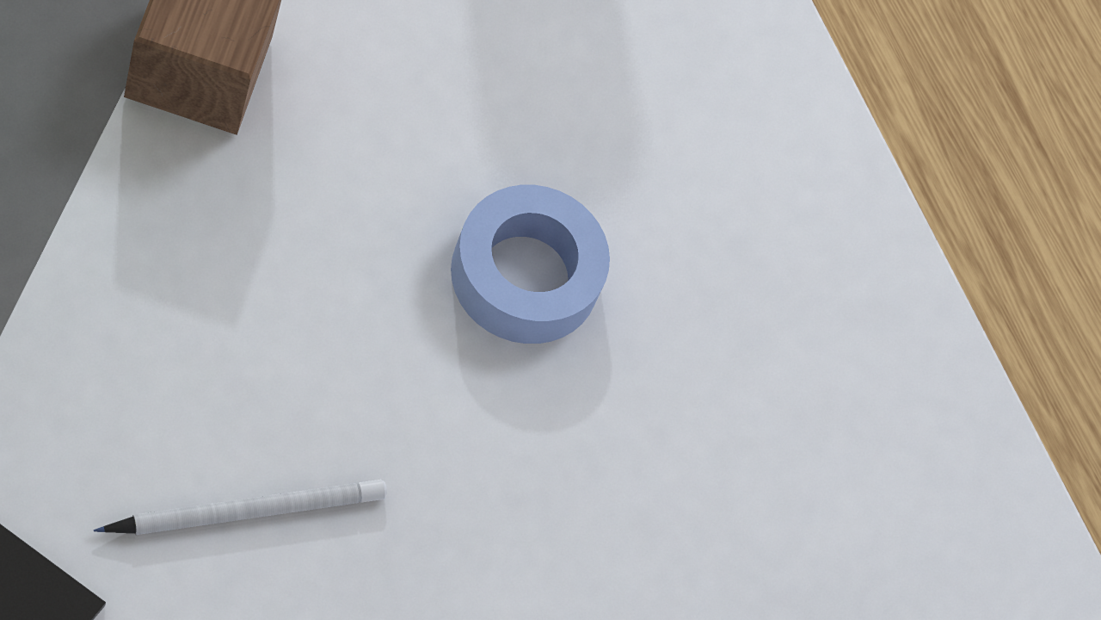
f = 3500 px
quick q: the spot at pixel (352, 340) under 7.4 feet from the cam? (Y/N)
Y

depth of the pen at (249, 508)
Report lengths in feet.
4.0 feet

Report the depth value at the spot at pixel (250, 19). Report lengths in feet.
4.1 feet

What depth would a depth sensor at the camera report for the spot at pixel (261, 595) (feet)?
3.9 feet

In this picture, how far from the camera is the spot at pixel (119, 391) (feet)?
4.0 feet

